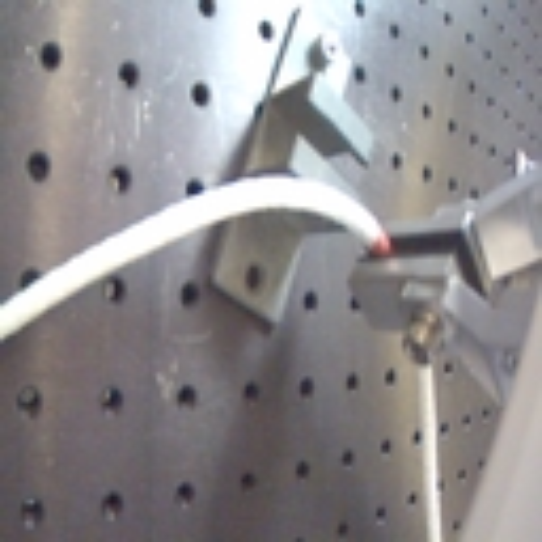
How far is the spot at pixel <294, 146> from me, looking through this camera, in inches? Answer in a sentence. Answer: Measured from the camera, the spot at pixel <294, 146> is 4.9 in away.
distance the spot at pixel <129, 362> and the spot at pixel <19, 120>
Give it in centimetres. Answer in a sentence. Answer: A straight line from the spot at pixel <129, 362> to the spot at pixel <19, 120> would be 6.0 cm long.
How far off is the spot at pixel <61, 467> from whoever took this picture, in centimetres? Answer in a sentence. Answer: The z-distance from the camera to the spot at pixel <61, 467> is 11.0 cm.
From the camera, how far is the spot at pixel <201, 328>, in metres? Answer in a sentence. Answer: The depth of the spot at pixel <201, 328> is 0.136 m.
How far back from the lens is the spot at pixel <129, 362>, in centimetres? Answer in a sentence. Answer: The estimated depth of the spot at pixel <129, 362> from the camera is 12.2 cm.
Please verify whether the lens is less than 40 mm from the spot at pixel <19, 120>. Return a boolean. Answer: False
